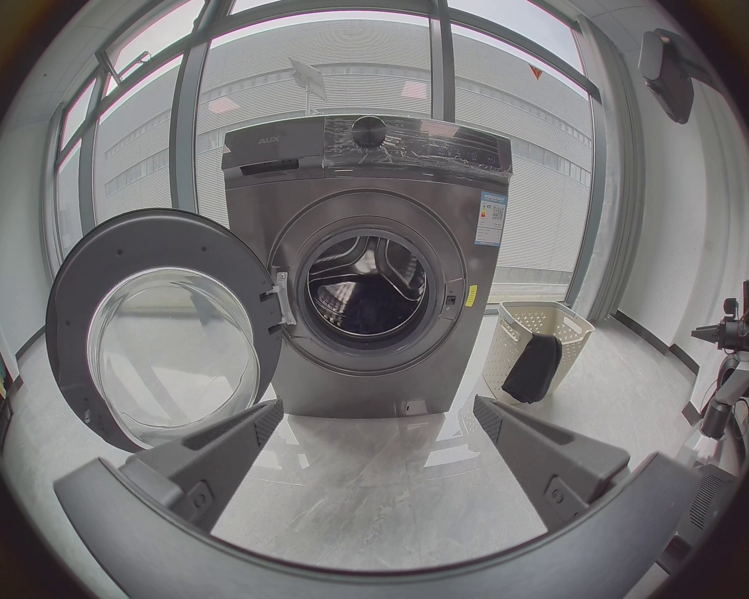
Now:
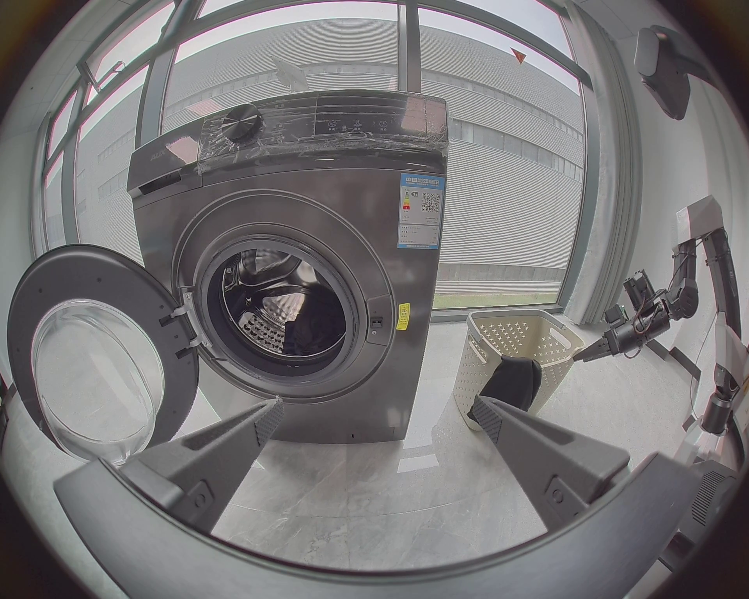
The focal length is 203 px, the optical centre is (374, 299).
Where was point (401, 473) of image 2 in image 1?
[449, 440]
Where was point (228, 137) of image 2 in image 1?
[356, 141]
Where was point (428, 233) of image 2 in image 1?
[494, 234]
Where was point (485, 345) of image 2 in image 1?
[517, 326]
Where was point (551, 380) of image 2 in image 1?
[567, 358]
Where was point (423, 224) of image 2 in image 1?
[492, 228]
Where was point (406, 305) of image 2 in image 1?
[475, 287]
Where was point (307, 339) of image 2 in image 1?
[373, 321]
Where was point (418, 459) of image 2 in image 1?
[461, 428]
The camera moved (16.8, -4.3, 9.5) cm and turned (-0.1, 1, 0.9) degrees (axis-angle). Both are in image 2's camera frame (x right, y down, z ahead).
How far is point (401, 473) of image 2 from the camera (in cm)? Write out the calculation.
Same point in image 1: (449, 440)
Lens distortion: too large to triangulate
Depth ~ 47.4 cm
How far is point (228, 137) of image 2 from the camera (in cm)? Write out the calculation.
Same point in image 1: (356, 141)
Lens distortion: too large to triangulate
Depth ~ 20.0 cm
